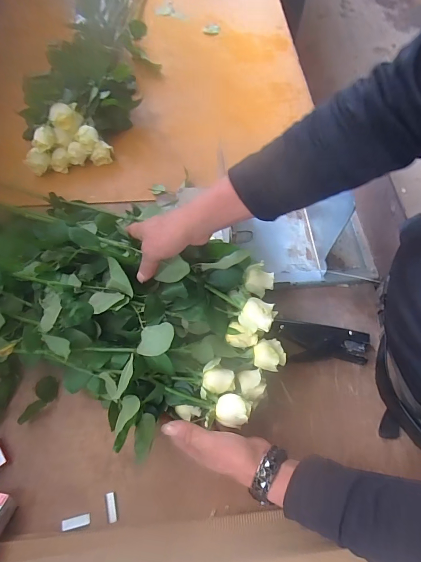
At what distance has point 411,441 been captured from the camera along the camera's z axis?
1.593ft

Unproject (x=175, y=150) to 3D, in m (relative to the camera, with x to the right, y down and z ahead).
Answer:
(-0.076, -0.284, 0.751)

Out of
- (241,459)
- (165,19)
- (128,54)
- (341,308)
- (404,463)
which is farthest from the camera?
(165,19)

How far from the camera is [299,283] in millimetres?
570

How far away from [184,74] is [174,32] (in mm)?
167

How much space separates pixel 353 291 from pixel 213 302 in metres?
0.276

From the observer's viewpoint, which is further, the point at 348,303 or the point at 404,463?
the point at 348,303

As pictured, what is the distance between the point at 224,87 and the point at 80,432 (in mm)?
780

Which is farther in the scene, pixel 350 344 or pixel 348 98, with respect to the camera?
pixel 350 344

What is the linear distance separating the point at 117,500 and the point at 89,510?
0.038 m

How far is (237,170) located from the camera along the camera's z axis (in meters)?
0.377

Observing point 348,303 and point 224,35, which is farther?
point 224,35

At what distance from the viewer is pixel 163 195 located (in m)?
0.654

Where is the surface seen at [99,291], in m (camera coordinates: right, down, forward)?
(-0.161, 0.015, 0.500)

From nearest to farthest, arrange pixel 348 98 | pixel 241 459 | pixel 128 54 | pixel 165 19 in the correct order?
1. pixel 348 98
2. pixel 241 459
3. pixel 128 54
4. pixel 165 19

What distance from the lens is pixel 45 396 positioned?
48.5 centimetres

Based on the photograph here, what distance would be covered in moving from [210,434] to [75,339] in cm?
23.1

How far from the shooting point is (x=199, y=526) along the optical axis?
0.429 metres

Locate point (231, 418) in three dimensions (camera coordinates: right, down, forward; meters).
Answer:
(0.027, 0.172, 0.416)

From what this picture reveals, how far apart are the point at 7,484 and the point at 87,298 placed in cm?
27.0

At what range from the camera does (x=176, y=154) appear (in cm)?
74.8

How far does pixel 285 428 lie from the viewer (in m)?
0.499

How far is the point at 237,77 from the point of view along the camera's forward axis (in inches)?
32.31
